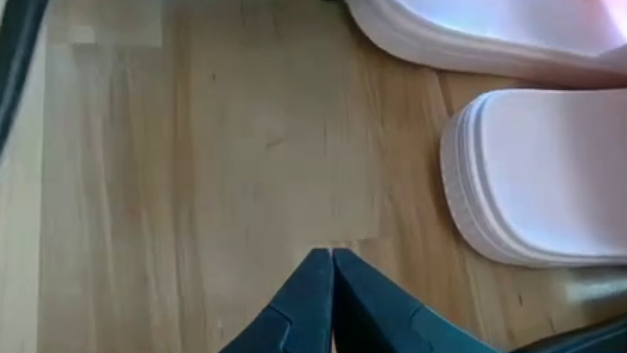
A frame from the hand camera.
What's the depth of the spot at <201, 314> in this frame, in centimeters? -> 15.6
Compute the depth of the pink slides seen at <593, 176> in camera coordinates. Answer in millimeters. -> 207
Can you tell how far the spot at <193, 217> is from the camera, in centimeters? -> 16.7
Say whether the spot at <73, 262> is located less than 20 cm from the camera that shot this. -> yes
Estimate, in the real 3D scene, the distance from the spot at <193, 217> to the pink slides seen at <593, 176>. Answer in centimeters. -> 17.5
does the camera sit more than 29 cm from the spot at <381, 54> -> no
